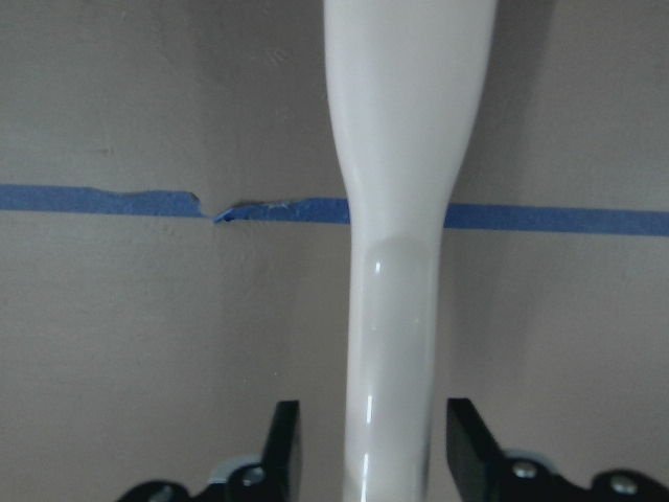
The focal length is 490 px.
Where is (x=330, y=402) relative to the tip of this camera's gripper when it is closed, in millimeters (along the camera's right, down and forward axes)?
(-14, 9, 58)

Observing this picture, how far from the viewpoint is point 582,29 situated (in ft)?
0.506

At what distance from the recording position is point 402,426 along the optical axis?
0.423ft

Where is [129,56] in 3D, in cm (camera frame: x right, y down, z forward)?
(-6.7, -6.3, 15.7)

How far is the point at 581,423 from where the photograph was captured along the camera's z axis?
22.4cm

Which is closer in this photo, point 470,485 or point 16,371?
point 470,485

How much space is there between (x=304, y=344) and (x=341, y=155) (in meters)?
0.102

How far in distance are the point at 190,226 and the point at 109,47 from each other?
0.212 feet

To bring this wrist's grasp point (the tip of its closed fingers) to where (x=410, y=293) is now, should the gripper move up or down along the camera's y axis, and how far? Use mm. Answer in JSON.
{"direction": "up", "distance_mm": 47}

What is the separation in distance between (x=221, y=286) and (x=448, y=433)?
0.100 meters

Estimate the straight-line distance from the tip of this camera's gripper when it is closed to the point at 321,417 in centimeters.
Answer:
6.7

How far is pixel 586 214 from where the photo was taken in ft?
0.594

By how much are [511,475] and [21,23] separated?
19.0cm

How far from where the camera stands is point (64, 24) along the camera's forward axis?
0.153 meters

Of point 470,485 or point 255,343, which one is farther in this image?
point 255,343

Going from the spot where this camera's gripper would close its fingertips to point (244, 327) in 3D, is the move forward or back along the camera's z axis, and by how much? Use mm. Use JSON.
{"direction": "forward", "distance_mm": 40}

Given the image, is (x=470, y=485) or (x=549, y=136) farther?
(x=549, y=136)

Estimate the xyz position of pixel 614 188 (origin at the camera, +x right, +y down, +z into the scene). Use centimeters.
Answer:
(10.2, -2.3, 17.7)

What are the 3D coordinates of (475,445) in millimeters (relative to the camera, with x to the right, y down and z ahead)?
(36, 50, 126)

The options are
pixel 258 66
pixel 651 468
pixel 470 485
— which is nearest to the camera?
pixel 470 485

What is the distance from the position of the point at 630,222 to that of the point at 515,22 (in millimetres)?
87

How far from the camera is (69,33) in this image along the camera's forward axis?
6.05 inches

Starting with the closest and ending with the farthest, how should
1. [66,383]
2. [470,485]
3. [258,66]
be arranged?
[470,485] < [258,66] < [66,383]

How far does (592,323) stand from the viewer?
20.1cm

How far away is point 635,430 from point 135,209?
0.241 meters

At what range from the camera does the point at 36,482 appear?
0.780ft

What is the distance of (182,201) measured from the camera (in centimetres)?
17.8
